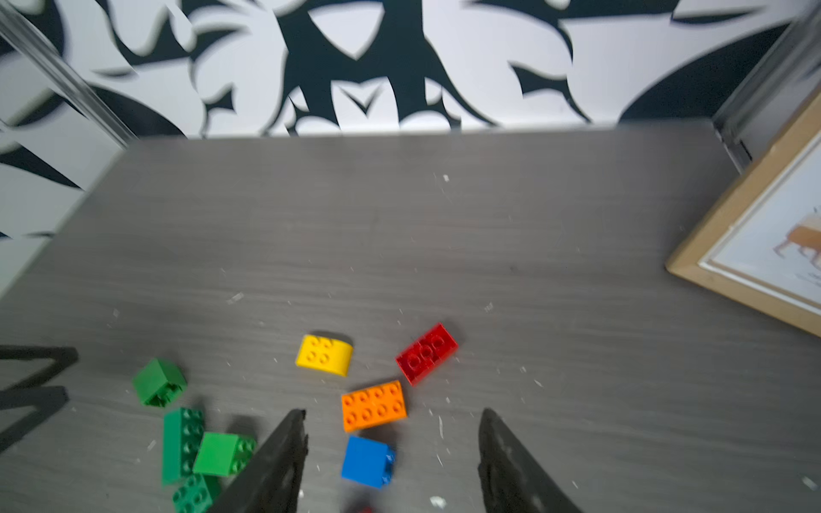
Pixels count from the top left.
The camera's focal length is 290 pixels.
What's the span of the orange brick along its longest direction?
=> 6.2 centimeters
